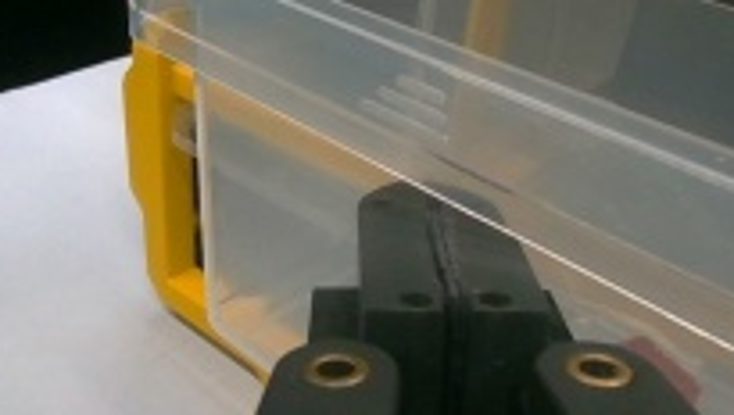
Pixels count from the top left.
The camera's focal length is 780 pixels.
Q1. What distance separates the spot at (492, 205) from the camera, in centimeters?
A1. Roughly 11.3 centimeters.

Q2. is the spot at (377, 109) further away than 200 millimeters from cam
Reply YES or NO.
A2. NO.

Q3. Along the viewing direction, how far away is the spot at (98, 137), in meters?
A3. Roughly 0.485 meters.

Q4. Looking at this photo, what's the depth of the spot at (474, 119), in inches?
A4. Roughly 4.2 inches.

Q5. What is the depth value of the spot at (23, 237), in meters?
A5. Roughly 0.388 meters.

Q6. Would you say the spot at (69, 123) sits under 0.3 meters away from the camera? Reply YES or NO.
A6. NO.

